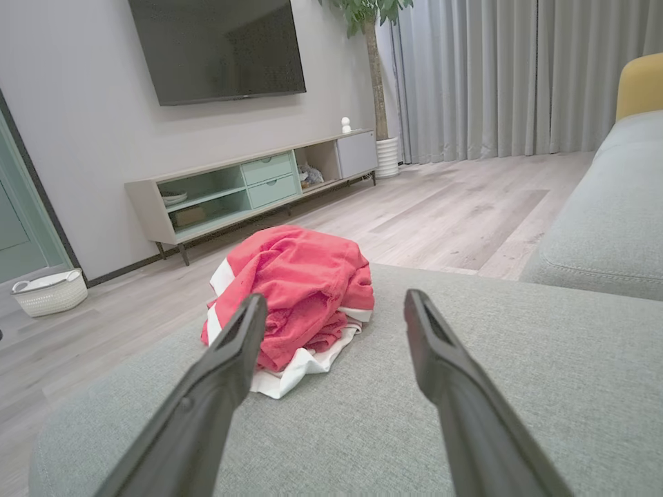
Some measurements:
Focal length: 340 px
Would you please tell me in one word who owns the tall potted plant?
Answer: Unknown
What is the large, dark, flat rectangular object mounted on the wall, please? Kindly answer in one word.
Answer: Television
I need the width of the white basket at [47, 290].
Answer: Around 0.20 m.
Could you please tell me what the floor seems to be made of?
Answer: Wood or wood-look planks
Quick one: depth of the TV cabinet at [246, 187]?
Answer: Around 2.20 m.
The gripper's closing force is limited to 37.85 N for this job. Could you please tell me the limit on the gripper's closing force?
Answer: 37.85 N
